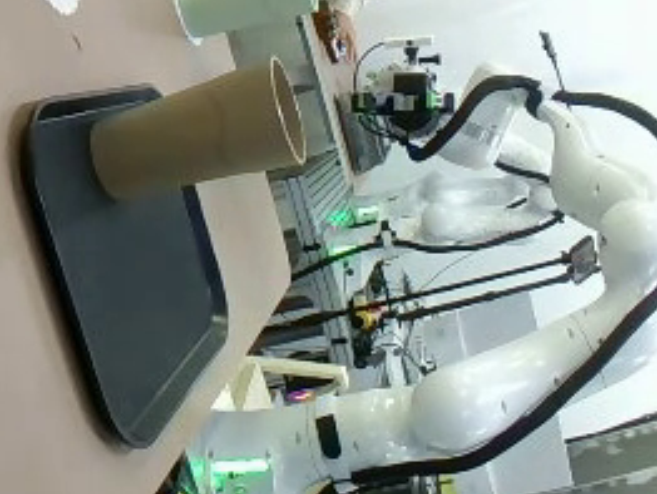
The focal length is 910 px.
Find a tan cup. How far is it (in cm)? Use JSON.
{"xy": [234, 124], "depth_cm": 66.8}
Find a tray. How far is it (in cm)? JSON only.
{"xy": [134, 267], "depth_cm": 74.3}
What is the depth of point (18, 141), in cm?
60.5
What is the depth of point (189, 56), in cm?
106.3
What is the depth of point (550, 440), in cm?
248.1
